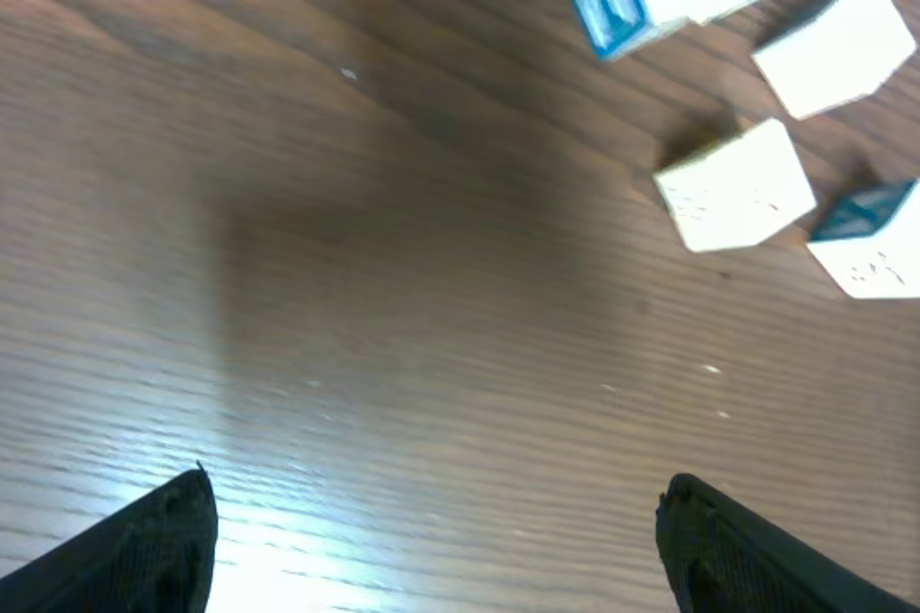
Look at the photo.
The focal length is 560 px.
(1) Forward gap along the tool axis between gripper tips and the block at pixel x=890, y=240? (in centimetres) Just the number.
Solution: 11.2
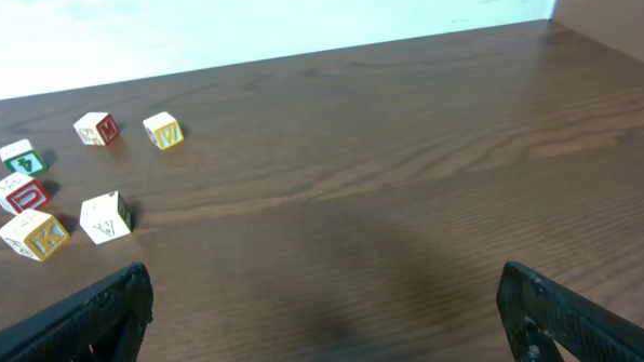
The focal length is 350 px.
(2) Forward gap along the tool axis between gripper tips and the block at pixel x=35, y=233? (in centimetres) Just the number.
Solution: 16.7
